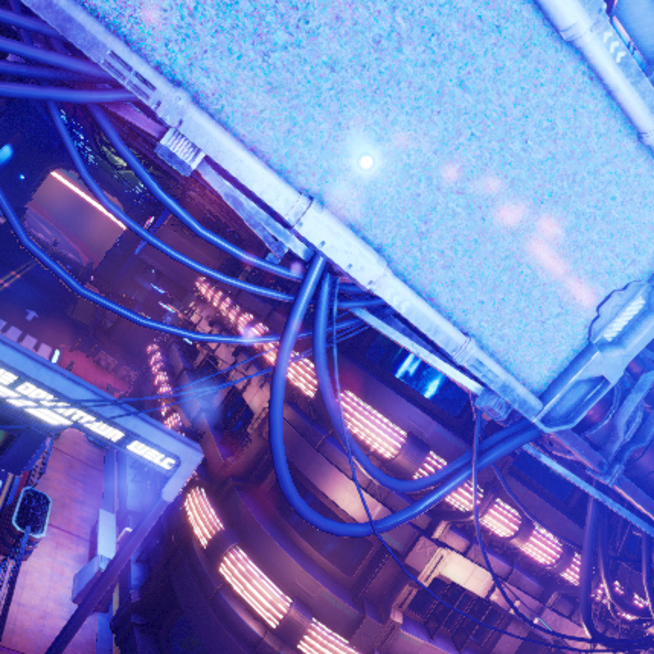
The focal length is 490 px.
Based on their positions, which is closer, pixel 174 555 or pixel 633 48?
pixel 633 48

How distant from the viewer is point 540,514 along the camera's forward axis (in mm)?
13954

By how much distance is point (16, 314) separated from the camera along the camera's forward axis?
1228 inches

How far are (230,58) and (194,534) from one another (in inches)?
534

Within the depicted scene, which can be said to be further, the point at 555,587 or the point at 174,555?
the point at 555,587

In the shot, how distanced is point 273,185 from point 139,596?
46.3 ft

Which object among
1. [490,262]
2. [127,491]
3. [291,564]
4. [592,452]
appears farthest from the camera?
[127,491]

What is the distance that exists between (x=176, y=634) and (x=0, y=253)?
42.5 m

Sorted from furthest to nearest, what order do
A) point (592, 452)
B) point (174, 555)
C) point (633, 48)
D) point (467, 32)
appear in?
point (174, 555) → point (592, 452) → point (633, 48) → point (467, 32)

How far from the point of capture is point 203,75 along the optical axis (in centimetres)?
365

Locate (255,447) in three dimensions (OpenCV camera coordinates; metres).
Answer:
(-2.14, 3.44, 14.18)

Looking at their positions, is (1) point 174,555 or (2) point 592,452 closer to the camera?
(2) point 592,452

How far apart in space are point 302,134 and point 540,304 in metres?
3.15

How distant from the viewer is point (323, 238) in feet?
14.0

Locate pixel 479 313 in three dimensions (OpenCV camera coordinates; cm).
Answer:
(155, -16, 528)

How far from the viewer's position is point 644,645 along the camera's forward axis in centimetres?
1086

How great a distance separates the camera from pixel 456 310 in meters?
5.18

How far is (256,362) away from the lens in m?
17.4

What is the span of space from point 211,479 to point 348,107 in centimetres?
1250

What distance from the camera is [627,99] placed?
474 centimetres

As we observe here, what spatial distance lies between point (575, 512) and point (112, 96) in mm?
16031

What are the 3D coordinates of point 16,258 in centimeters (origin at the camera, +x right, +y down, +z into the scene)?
(-3099, -684, 4512)

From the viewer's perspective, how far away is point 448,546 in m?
13.1
